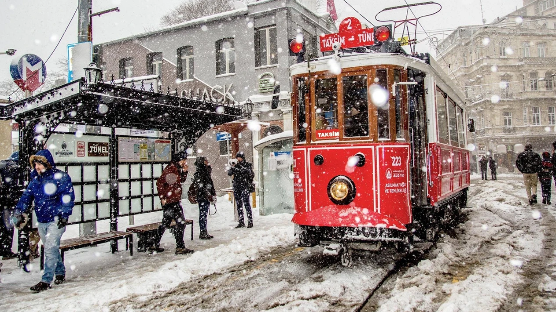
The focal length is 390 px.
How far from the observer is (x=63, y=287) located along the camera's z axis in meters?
5.50

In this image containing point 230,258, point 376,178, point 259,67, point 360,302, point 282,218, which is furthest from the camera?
point 259,67

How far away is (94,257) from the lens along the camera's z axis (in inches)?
287

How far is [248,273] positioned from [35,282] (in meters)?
3.13

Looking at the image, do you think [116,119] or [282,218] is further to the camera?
[282,218]

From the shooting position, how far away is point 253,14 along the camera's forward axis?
19.9 meters

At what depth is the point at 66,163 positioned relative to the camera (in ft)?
24.0

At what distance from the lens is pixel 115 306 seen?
15.2 feet

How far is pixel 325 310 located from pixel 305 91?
11.0 feet

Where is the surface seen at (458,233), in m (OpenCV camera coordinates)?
(3.73, 1.59, 8.10)

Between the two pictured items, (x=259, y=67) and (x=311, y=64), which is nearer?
(x=311, y=64)

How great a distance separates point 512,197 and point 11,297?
49.9ft

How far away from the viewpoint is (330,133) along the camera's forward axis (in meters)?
5.93

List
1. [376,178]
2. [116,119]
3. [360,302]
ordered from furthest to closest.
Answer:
[116,119] > [376,178] > [360,302]

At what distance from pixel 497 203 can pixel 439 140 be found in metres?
7.80

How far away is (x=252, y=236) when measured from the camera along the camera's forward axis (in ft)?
27.5

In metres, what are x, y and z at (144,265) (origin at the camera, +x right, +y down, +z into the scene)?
(-2.24, 1.83, 6.58)

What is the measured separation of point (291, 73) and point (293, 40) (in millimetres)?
592

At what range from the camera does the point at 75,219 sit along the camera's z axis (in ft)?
23.8

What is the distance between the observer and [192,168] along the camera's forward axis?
21591 millimetres

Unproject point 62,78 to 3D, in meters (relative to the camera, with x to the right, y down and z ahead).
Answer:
(-15.42, -5.52, 28.09)

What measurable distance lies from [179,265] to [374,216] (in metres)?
3.15

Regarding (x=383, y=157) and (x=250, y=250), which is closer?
(x=383, y=157)
